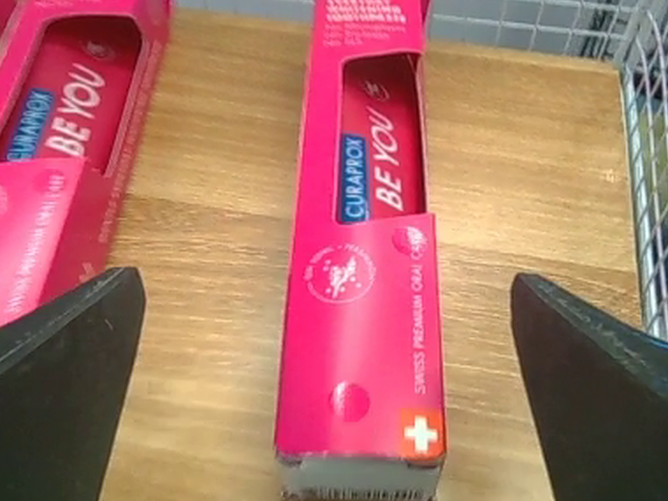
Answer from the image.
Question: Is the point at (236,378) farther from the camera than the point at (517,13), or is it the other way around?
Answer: the point at (517,13)

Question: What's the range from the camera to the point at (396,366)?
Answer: around 0.150 m

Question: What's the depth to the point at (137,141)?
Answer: around 0.227 m

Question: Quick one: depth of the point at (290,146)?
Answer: around 0.230 m

